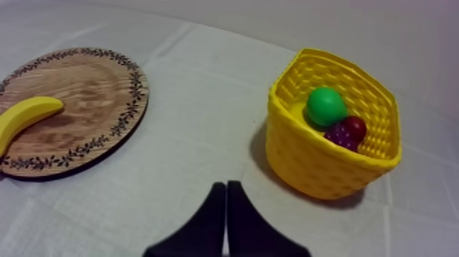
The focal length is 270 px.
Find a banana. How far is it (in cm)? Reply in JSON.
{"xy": [34, 109], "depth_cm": 29.8}
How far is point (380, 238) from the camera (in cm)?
30.1
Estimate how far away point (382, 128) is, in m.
0.367
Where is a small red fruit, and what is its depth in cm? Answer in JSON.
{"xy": [352, 122], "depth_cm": 38.9}
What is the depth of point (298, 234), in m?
0.290
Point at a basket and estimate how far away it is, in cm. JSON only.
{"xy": [327, 171], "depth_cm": 27.8}
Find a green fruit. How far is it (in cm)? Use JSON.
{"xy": [326, 109], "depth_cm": 40.4}
